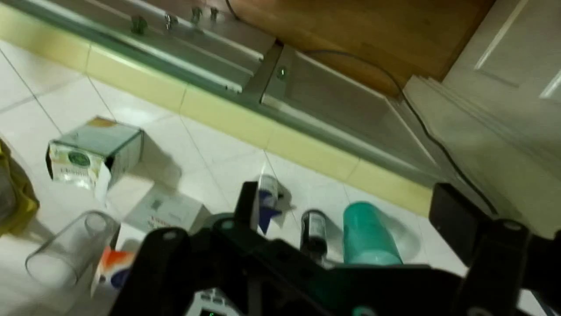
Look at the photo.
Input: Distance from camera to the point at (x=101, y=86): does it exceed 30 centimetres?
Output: yep
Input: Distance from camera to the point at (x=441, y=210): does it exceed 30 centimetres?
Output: nope
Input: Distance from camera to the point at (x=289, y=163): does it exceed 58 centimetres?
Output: yep
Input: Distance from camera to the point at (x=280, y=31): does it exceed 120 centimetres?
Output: yep
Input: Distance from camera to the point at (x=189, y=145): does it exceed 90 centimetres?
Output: nope
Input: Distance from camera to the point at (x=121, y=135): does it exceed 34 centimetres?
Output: yep
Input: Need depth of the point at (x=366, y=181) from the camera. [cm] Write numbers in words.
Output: seventy-two centimetres
